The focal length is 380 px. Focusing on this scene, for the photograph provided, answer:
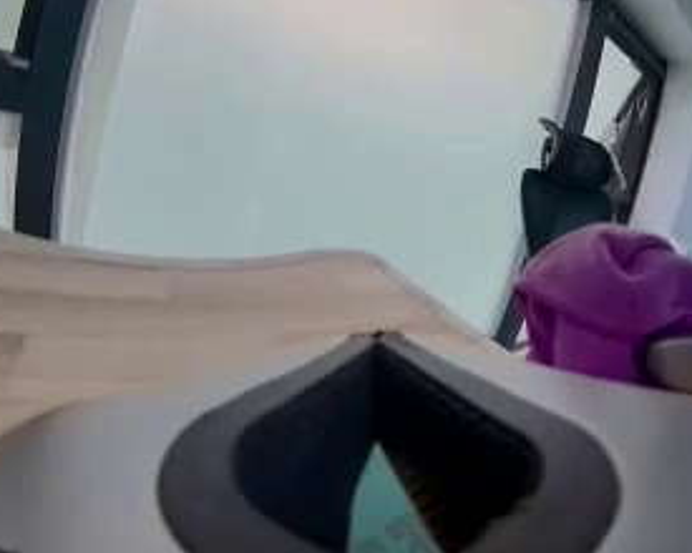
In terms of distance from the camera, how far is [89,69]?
2.030 ft

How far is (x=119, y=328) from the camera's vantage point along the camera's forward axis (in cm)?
34.9

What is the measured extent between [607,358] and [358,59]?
3.009 feet

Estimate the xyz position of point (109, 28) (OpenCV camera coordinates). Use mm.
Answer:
(-501, -466, 593)

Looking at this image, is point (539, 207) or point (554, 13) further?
point (554, 13)

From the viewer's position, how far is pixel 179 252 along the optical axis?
0.915 m

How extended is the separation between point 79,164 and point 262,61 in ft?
1.553

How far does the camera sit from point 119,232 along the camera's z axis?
2.711 feet

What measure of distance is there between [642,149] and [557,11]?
1125 mm

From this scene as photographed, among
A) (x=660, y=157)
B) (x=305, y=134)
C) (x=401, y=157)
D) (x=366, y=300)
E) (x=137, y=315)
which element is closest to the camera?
(x=137, y=315)

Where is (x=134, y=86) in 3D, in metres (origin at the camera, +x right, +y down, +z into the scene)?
(-0.460, -0.373, 0.678)

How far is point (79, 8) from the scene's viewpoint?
0.478 meters

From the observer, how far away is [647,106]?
163.2cm

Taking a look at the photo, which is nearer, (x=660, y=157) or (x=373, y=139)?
(x=373, y=139)

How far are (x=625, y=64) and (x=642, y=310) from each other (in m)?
2.248

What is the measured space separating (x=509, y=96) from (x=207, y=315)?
47.97 inches

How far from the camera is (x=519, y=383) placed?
0.083m

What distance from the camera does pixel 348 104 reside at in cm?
90.5

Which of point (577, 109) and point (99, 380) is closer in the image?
point (99, 380)

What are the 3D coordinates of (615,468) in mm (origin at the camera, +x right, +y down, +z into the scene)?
(37, 30, 48)

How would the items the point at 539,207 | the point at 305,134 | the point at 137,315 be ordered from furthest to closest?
the point at 305,134, the point at 539,207, the point at 137,315

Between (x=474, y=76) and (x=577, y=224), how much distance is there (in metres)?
0.562

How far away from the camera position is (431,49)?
92.8cm
